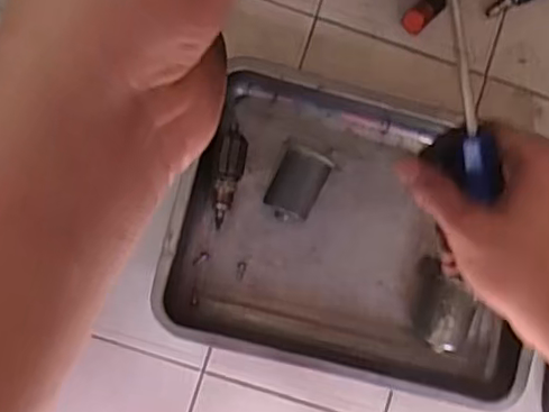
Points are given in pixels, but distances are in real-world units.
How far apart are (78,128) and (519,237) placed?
0.252 meters

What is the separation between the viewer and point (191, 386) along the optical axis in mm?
730

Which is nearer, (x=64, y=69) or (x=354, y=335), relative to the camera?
(x=64, y=69)

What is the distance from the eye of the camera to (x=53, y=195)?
0.530 feet

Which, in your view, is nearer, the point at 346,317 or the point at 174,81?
the point at 174,81

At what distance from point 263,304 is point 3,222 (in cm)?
60.3

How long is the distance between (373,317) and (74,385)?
31.9cm

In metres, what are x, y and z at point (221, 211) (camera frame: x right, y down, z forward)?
(-0.055, 0.006, 0.725)

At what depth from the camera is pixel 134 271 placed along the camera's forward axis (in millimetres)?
699

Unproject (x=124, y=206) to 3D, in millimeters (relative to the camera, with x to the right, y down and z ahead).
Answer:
(-37, 0, 173)

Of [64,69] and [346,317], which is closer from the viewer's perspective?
[64,69]

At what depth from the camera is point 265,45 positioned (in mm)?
763

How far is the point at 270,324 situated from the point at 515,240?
0.438 m

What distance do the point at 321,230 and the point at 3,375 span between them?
60.4 centimetres

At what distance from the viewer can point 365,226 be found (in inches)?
29.97

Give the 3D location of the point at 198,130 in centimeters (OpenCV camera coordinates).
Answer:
(-2.1, -2.1, 19.2)

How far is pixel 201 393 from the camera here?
73.4 cm

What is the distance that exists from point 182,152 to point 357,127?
594mm

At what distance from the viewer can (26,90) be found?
154mm

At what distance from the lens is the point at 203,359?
0.733 m

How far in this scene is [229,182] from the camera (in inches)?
28.42
